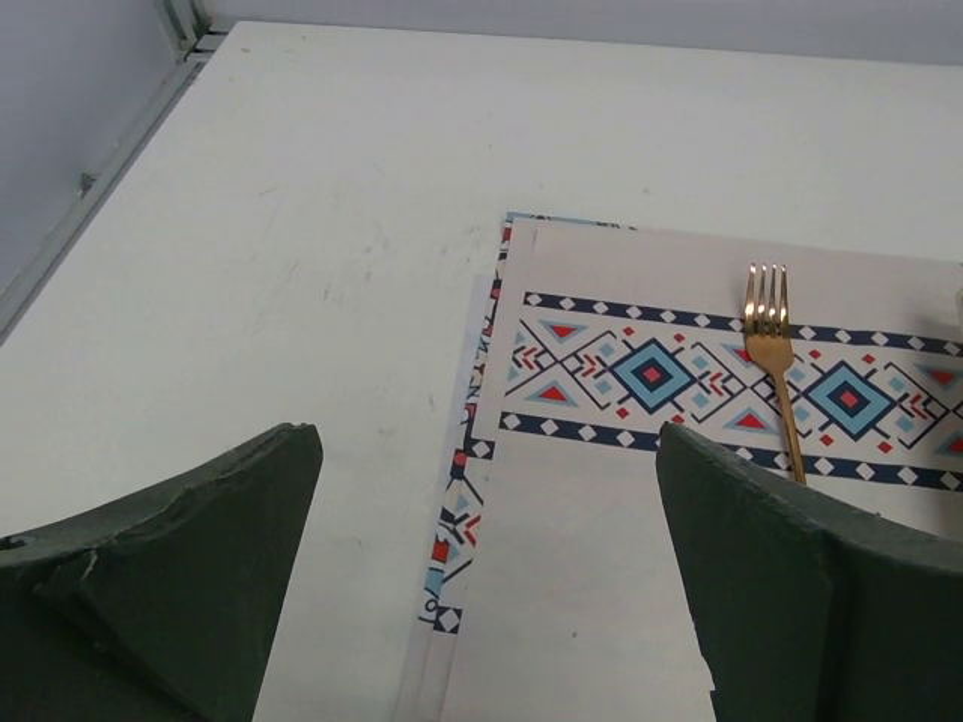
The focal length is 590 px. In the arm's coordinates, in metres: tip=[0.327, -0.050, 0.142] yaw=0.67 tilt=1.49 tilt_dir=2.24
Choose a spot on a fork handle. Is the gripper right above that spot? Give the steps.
Fork handle: pixel (787, 414)
Spot straight below the gripper: (481, 576)
Offset right in the image ≈ 0.149 m
Offset up in the image ≈ 0.075 m
Image right, in the arm's axes = (cos(yaw), sin(yaw)) = (cos(0.67), sin(0.67)) = (0.784, 0.621)
Image up, in the arm's axes = (-sin(yaw), cos(yaw)) = (-0.621, 0.784)
Move = offset right × image right + offset up × image up = 0.149 × (0.784, 0.621) + 0.075 × (-0.621, 0.784) = (0.070, 0.151) m
Goal = tip + move = (0.327, -0.050) + (0.070, 0.151) = (0.397, 0.101) m
Length of the move = √(0.070² + 0.151²) = 0.166 m
Lined up (within 0.02 m)? 0.166 ≥ 0.02, so no
